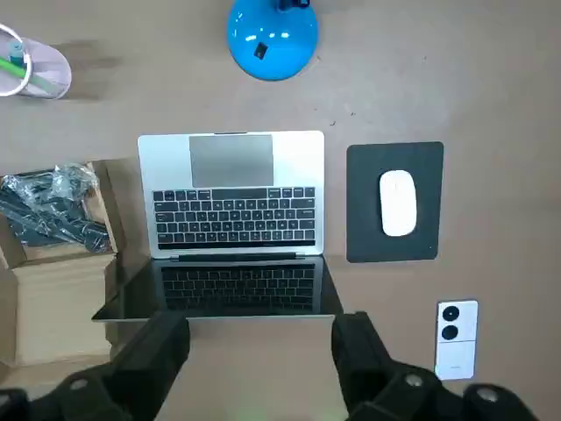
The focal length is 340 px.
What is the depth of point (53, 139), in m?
0.557
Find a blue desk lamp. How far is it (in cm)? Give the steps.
Position in the image: (272, 32)
Endpoints: (228, 40), (316, 40)
Size in the image = 316 - 228 = 88 px
Actual size ≈ 13.5 cm
Depth = focal length · actual size / size in the image = 340 · 13.5 / 88 = 52.2 cm
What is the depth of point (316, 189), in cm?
57.5
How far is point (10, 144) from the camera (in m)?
0.558
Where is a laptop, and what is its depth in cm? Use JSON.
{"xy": [234, 199], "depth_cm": 57.9}
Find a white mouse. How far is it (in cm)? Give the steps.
Position in the image: (398, 197)
Endpoints: (396, 170), (400, 235)
Size in the image = √((400 - 396)² + (235 - 170)²) = 65 px
Actual size ≈ 11.2 cm
Depth = focal length · actual size / size in the image = 340 · 11.2 / 65 = 58.6 cm
